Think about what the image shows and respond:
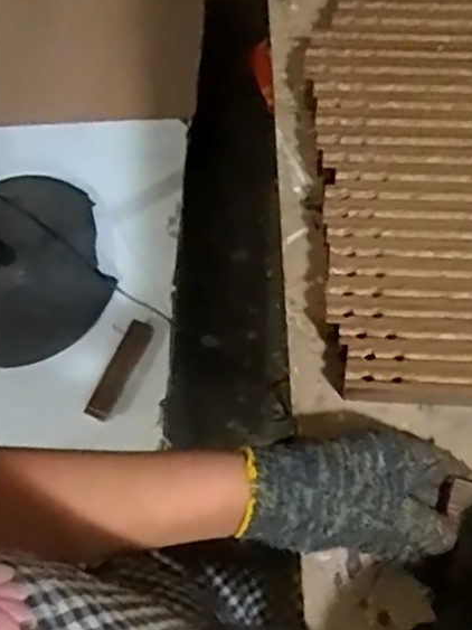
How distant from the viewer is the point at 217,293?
1403 mm

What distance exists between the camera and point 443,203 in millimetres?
515

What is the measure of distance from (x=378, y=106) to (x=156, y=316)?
78.1 cm

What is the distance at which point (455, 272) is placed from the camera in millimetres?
498

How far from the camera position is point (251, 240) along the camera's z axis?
1.387 metres

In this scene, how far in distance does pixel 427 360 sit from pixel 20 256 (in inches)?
40.37

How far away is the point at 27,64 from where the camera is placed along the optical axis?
160.9 cm

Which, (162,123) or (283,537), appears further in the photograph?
(162,123)

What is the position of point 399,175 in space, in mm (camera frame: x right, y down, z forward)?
(119, -100, 525)

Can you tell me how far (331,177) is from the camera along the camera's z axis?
53.8 centimetres

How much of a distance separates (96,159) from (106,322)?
319 millimetres

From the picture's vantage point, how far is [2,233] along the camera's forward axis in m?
1.363

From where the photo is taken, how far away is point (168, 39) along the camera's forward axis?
5.041ft

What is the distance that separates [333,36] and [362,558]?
1.275 ft

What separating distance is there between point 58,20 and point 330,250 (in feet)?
4.207

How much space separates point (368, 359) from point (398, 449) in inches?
2.69

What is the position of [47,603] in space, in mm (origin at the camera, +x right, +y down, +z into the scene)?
(-67, 104, 263)

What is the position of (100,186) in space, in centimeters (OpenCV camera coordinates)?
(-24.4, -23.2, 138.1)

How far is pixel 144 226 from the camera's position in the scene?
1339 mm
